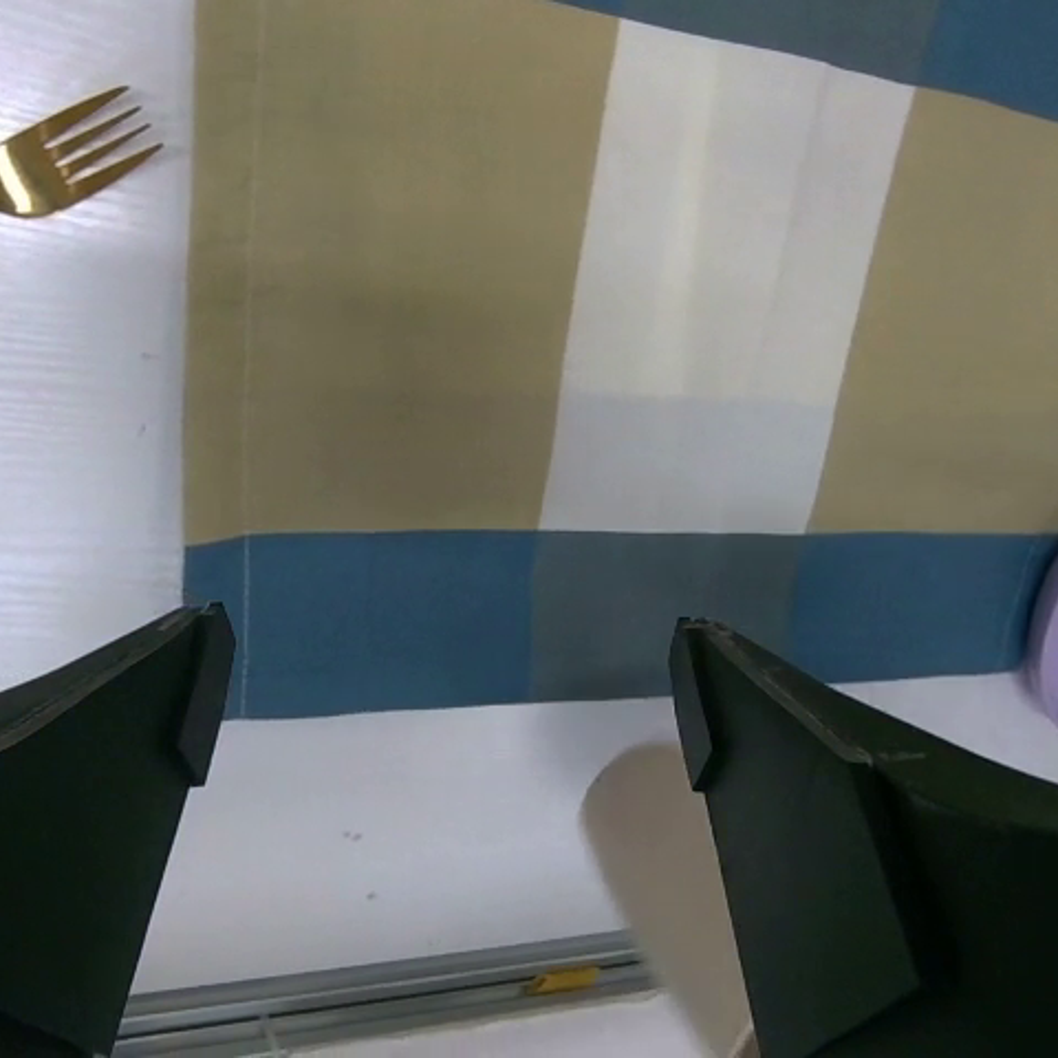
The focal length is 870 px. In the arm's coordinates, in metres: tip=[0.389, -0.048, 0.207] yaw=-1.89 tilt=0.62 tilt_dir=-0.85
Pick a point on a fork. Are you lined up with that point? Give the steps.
Fork: at (51, 175)
Spot straight below the gripper: (292, 413)
Error right in the image ≈ -0.068 m
Error up in the image ≈ 0.080 m
Image right, in the arm's axes = (cos(yaw), sin(yaw)) = (cos(-1.89), sin(-1.89)) = (-0.314, -0.949)
Image up, in the arm's axes = (-sin(yaw), cos(yaw)) = (0.949, -0.314)
Move = error right * image right + error up * image up = -0.068 * (-0.314, -0.949) + 0.080 * (0.949, -0.314) = (0.097, 0.039) m
Goal = tip + move = (0.389, -0.048) + (0.097, 0.039) = (0.486, -0.009) m
Length of the move = sqrt(0.097^2 + 0.039^2) = 0.105 m
Lined up (within 0.02 m)? 0.105 >= 0.02, so no
